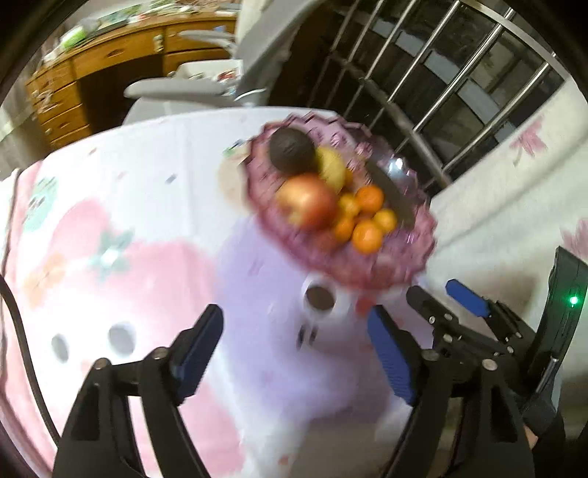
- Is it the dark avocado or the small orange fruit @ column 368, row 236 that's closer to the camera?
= dark avocado
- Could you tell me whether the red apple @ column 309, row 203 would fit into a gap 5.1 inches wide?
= Yes
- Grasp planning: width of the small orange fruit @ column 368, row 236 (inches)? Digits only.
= 1.6
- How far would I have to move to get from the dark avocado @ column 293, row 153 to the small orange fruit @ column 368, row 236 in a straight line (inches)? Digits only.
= 5.1
